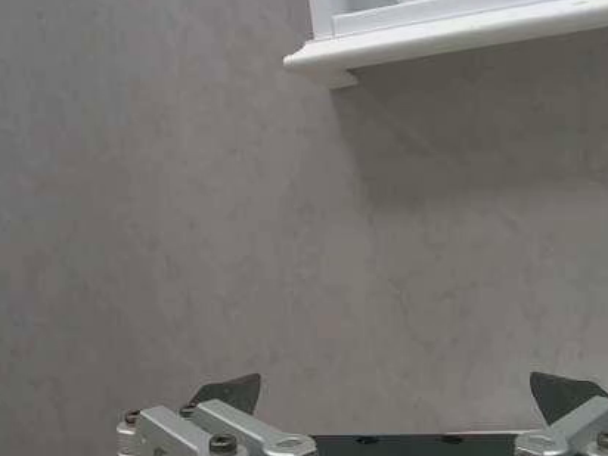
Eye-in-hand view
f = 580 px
How far is it from the spot at [458, 137] over to the spot at [427, 180] (cm)?
That's roughly 5.0 cm.
Find which of the spot at [413, 320] and the spot at [391, 21] lies farther from the camera.
The spot at [413, 320] is further.
Which one is deeper in the image, the spot at [458, 137] or the spot at [22, 419]?
It's the spot at [22, 419].
Find which of the spot at [427, 180] and the spot at [58, 192] lies farther from the camera.
The more distant is the spot at [58, 192].
